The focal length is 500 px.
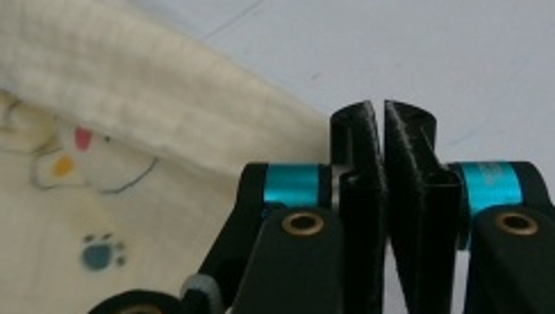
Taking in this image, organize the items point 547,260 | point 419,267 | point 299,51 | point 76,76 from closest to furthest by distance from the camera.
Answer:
point 547,260, point 419,267, point 76,76, point 299,51

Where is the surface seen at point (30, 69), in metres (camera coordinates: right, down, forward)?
(-0.085, -0.031, 0.178)

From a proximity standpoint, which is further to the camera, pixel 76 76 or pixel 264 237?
pixel 76 76

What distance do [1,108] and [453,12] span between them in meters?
0.22

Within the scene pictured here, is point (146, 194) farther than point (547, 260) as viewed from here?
Yes

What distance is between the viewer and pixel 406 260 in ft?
0.28

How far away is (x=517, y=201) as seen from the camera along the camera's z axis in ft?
0.25

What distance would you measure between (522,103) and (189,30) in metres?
0.17

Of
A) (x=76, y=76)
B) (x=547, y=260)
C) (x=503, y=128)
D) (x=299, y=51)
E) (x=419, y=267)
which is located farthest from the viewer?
(x=299, y=51)

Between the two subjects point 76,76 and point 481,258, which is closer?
point 481,258

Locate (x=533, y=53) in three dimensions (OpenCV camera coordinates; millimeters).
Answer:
(126, -51, 230)

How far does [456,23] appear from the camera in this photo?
0.25 metres

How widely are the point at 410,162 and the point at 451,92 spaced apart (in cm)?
14.9

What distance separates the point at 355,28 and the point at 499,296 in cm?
20.5

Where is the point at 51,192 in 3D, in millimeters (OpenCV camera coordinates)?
(-84, 13, 196)

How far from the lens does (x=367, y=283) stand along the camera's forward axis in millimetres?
81

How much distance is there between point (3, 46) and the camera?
178 millimetres

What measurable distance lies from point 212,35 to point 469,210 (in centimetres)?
19.9

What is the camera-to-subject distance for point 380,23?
9.82 inches

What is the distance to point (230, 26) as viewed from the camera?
255mm

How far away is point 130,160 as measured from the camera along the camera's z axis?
19.1 cm

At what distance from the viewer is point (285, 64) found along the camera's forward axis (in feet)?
0.77
